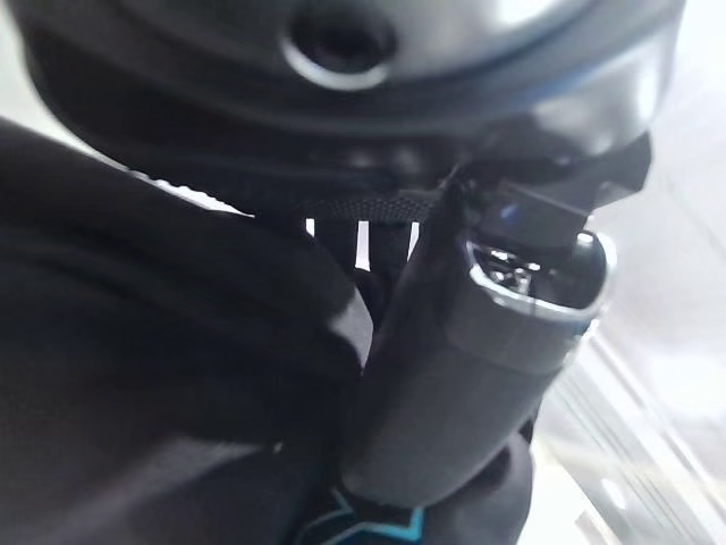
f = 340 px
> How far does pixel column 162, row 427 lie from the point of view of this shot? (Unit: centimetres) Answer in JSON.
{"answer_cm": 8.1}
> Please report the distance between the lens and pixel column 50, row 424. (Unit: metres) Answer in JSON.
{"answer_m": 0.072}
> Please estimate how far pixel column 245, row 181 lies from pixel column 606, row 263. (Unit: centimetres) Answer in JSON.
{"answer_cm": 7.0}
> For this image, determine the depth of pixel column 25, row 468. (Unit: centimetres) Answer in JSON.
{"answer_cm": 6.8}
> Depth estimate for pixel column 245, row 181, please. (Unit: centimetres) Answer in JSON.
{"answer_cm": 6.5}
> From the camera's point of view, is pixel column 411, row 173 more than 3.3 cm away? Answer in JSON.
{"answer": true}
